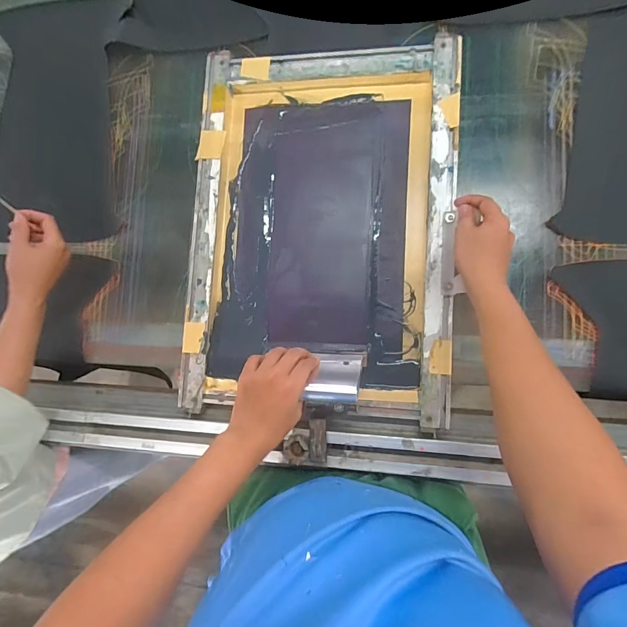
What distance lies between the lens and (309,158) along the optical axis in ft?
1.97

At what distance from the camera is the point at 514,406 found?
0.34 m

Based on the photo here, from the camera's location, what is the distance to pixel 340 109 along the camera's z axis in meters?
0.59

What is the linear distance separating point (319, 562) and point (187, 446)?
0.38m

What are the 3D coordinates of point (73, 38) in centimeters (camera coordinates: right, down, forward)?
(-41.7, -47.9, 66.3)

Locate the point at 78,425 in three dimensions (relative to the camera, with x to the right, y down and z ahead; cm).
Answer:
(-38.1, 18.2, 61.7)

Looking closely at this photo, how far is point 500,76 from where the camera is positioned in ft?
1.84

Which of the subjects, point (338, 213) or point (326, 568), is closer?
point (326, 568)

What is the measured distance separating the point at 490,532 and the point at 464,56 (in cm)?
69.9

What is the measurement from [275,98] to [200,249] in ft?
0.90

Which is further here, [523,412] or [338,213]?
[338,213]

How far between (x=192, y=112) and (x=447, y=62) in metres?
0.41

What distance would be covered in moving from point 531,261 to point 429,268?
0.475 feet

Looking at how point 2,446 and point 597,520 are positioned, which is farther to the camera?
point 2,446

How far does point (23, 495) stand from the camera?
59.4 centimetres

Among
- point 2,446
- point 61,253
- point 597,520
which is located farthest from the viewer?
point 61,253

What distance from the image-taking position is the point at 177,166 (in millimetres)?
645

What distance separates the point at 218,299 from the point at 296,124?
1.001 feet

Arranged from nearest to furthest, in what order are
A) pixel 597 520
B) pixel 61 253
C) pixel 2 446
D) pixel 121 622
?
pixel 597 520 < pixel 121 622 < pixel 2 446 < pixel 61 253

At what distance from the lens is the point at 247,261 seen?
608 millimetres

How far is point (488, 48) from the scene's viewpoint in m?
0.56

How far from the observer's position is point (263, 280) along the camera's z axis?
0.60 meters

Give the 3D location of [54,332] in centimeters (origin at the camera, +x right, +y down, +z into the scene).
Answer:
(-57.7, 4.2, 84.9)
